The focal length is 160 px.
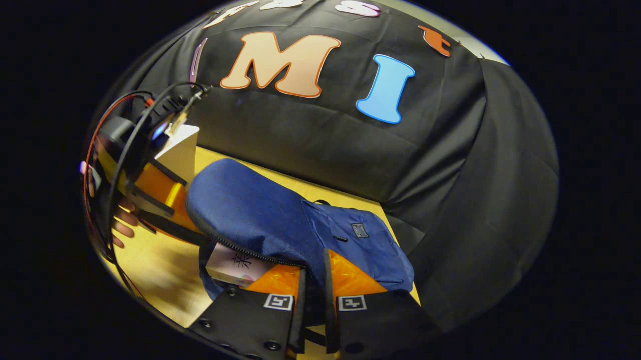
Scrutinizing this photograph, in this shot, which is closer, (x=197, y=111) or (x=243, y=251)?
(x=243, y=251)

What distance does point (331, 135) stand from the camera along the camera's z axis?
485 millimetres

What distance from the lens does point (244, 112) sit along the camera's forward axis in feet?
1.464

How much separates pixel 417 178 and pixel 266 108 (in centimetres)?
62.5

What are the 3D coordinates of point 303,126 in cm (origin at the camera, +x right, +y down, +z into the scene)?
(-5.3, -20.9, 47.4)

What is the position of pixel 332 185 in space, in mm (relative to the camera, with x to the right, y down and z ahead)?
(43, 4, 583)

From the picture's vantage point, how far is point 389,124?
0.453m

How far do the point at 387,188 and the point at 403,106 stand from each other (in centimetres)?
35.1

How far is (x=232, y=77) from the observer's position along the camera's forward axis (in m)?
0.358

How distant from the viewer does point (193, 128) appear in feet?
0.853

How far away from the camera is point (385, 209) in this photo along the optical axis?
634 mm

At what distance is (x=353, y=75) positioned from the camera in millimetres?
376

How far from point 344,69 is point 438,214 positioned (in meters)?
0.781

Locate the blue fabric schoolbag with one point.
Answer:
(260,215)

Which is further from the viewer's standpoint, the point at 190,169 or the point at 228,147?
the point at 228,147

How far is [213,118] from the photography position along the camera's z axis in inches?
17.59

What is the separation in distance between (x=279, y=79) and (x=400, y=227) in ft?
2.716

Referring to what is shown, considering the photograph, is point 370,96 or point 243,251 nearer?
point 243,251
